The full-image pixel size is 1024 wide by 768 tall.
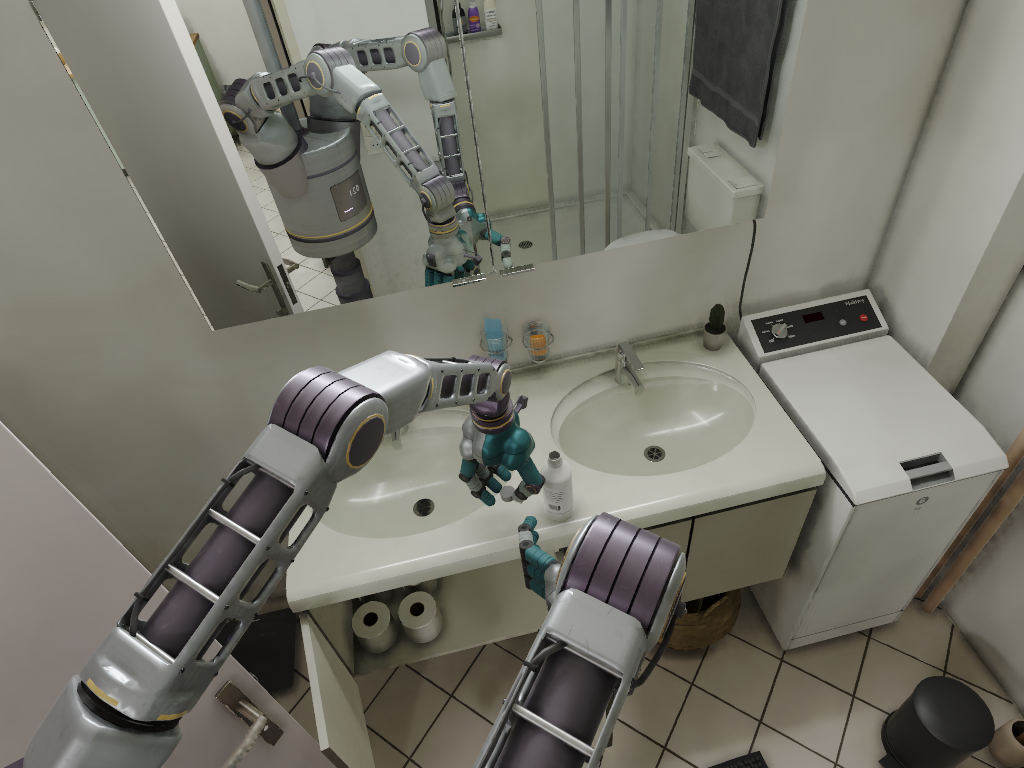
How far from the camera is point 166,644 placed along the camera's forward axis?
619 mm

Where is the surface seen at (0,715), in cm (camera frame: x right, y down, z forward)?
(-60.7, 39.3, 74.6)

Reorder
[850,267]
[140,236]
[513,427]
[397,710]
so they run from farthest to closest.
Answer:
1. [397,710]
2. [850,267]
3. [140,236]
4. [513,427]

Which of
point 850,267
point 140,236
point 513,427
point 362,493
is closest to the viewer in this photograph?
point 513,427

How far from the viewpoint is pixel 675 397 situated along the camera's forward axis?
1806 millimetres

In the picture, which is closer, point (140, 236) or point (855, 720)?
point (140, 236)

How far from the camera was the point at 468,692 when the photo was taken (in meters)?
2.074

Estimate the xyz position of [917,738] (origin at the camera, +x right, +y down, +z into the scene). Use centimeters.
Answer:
(108.4, 94.8, 168.3)

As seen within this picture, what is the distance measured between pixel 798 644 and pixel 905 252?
4.105 feet

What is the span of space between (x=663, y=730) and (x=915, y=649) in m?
0.866

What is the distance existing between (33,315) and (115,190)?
0.396 metres

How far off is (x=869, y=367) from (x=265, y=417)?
5.534ft

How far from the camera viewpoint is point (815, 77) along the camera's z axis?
144.2 cm

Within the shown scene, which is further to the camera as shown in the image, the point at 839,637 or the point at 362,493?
the point at 839,637

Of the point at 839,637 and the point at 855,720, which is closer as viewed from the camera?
the point at 855,720

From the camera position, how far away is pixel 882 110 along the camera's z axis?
153.5 centimetres

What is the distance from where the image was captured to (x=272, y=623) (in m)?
2.293

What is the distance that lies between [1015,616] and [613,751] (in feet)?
4.044

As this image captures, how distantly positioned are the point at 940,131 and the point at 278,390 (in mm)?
1817

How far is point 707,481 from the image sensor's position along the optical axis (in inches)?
59.58

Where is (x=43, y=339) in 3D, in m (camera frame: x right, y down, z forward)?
(-1.104, -0.105, 1.482)

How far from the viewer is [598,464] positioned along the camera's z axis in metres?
1.714

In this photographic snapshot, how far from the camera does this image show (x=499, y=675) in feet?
6.898
